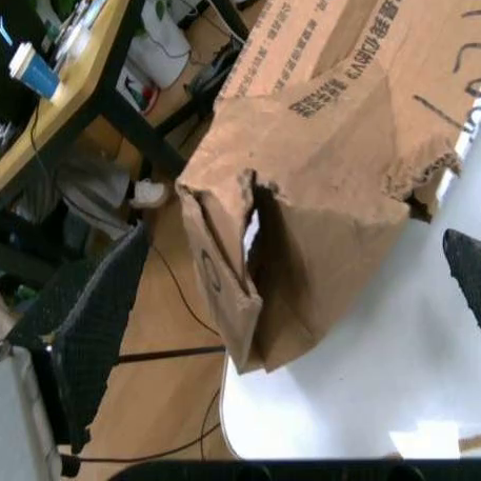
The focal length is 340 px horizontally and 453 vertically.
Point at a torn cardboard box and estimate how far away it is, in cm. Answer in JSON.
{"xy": [346, 156], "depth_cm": 11.9}
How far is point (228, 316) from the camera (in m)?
0.115
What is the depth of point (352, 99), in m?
0.138
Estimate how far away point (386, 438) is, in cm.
13.2
